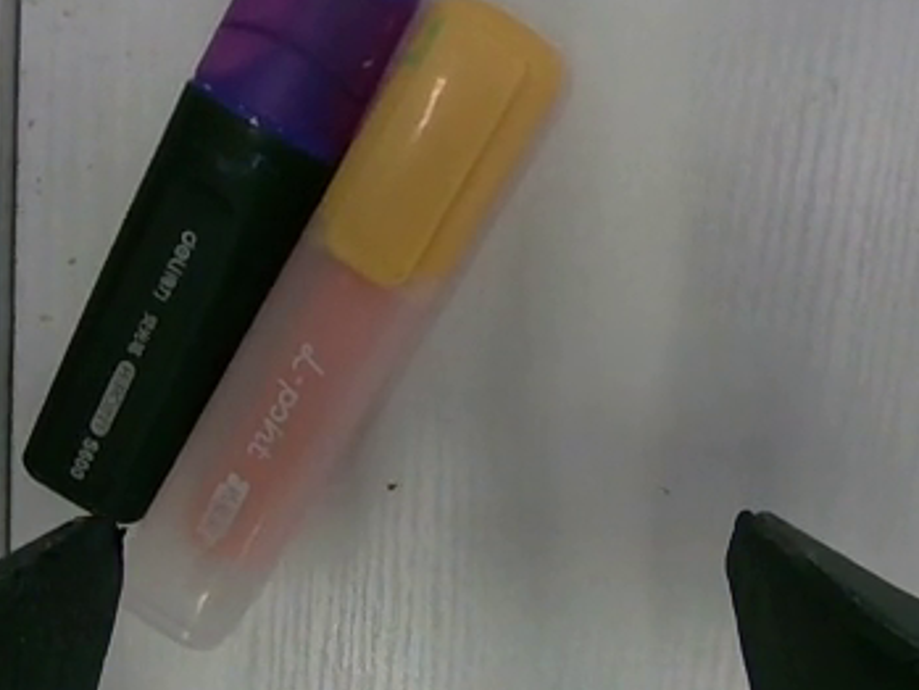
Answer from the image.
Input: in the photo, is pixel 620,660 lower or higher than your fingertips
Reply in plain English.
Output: Pixel 620,660 is lower in the photo.
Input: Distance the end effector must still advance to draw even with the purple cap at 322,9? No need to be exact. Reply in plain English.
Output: In the pointing direction, the distance still to close between the jaws and the purple cap at 322,9 is 0.07m.
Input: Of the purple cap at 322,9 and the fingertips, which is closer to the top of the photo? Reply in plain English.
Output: The purple cap at 322,9 is closer to the top edge than the fingertips.
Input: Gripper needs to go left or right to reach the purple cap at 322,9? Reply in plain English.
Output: With the gripper as reference, the purple cap at 322,9 sits to the left.
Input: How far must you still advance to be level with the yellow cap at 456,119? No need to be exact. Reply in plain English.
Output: Only counting the approach direction, the yellow cap at 456,119 is forward of the fingertip plane by 0.05m.
